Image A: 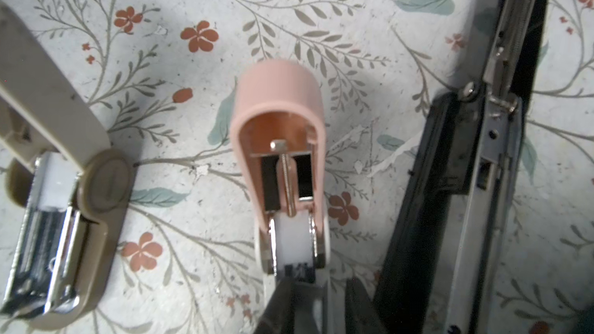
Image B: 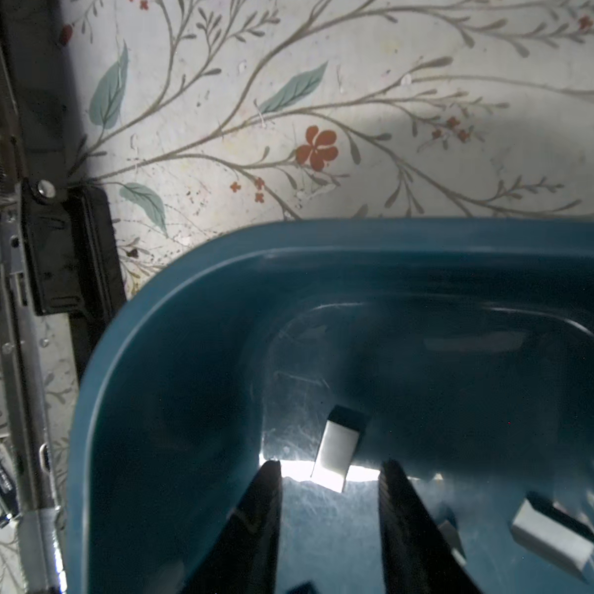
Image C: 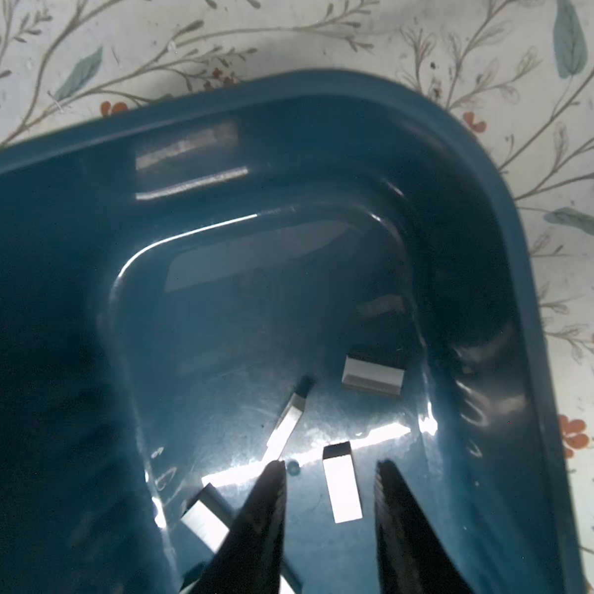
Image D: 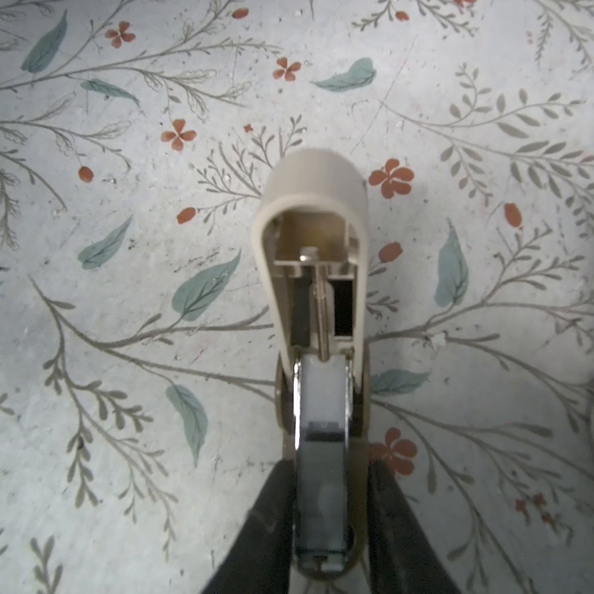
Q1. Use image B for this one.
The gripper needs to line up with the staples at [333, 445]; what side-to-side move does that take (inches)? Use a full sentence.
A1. Centering the tool tip on the staples at [333, 445] calls for a sideways translation of 0.1in right.

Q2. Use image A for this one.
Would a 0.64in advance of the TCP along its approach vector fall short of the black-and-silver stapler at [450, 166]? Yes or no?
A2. Yes.

